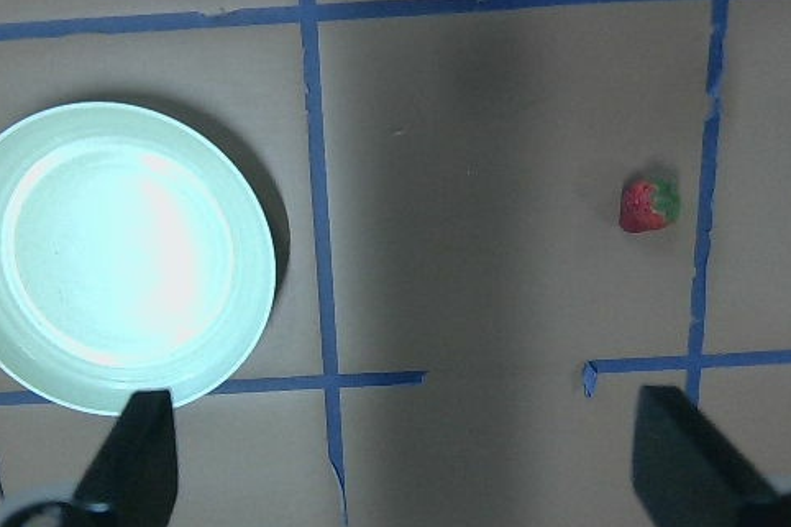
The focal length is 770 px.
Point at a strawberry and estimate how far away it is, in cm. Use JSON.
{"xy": [650, 204], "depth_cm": 44.5}
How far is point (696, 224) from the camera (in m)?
0.48
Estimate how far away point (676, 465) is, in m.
0.13
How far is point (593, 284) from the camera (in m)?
0.49
